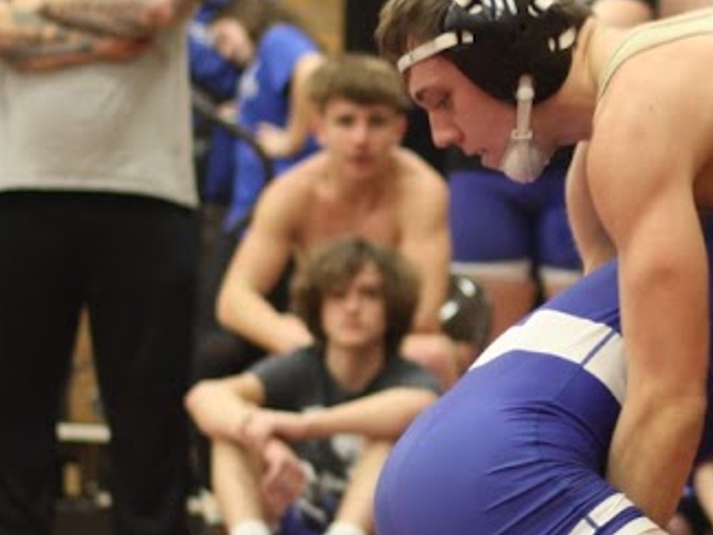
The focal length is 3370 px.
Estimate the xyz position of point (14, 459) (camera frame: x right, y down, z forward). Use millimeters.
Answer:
(-844, 474, 8446)

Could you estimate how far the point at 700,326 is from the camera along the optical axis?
4124mm

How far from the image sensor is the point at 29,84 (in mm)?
8278

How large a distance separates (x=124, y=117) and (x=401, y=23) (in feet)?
13.0

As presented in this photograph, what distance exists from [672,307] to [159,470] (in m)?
4.37

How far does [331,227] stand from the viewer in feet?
28.7

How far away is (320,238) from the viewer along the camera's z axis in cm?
880

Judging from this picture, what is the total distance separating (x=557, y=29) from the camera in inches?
170

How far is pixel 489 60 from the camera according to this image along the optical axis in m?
4.31

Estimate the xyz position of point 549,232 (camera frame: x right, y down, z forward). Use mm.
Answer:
(482, -88, 8442)

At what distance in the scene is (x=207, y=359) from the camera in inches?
343

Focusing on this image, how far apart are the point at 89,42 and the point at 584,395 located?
402cm

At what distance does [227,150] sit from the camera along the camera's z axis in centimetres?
1204

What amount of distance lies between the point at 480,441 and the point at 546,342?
22 cm

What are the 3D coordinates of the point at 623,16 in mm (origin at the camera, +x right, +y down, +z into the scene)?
(646, -608, 8139)

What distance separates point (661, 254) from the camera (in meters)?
4.10

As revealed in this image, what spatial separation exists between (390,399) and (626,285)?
3.95 m
